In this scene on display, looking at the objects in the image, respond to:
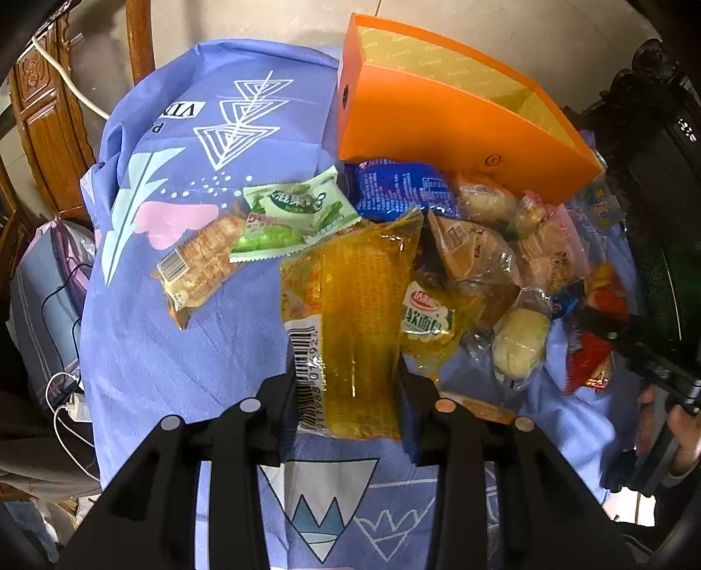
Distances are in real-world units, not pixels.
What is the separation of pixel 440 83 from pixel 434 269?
149 millimetres

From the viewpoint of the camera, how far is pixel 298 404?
0.311 feet

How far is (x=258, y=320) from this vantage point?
18.9cm

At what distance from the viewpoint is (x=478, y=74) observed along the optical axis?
0.943 ft

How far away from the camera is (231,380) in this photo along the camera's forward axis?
0.561ft

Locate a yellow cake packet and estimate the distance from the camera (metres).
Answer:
(351,325), 0.101 metres

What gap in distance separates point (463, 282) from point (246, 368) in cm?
16.6

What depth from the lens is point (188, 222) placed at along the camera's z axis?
0.203 m

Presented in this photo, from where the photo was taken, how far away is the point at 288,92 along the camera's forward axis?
283 millimetres

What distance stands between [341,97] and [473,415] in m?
0.296

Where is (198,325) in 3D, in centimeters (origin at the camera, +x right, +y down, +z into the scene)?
(-11.0, 2.8, 17.9)

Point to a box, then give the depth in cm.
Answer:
(443, 127), 20.0 cm

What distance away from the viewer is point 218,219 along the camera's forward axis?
0.188 metres

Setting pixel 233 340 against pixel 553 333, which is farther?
pixel 553 333

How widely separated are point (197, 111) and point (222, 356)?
0.301m

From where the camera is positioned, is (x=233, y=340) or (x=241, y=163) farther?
(x=241, y=163)

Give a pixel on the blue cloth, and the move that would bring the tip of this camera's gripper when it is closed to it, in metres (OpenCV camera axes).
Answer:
(175, 351), offset (-0.127, 0.012, 0.039)

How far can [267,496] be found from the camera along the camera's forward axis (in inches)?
5.73

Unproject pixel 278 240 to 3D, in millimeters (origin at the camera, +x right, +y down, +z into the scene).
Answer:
(-43, -31, 169)

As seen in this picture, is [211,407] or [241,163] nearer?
[211,407]
